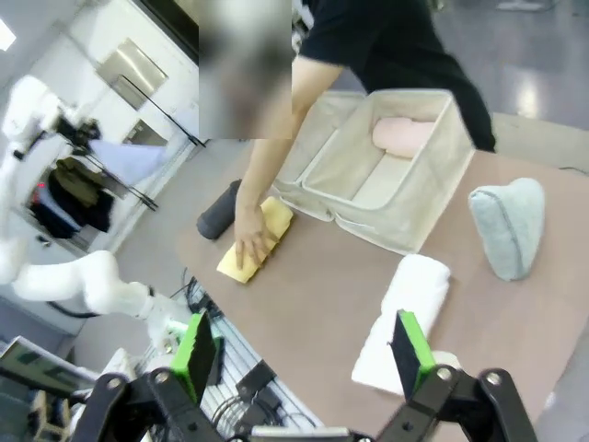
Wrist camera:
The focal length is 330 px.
Need depth of the point at 391,15 from the camera. Measure in cm. Tell me briefly. -> 54.7 cm or so.
What depth would a depth sensor at the camera report for the point at 185,216 in cm? Tell me briefly. -> Looks like 334.9 cm.
Which has the larger depth value, the point at 489,160 or the point at 170,86? Answer in a sentence. -> The point at 170,86 is farther.
Which of the two, the point at 433,212 or the point at 535,250, is further from the camera? Answer in a sentence. -> The point at 433,212 is farther.
Are the camera and the point at 455,176 more than 40 cm apart? -> yes
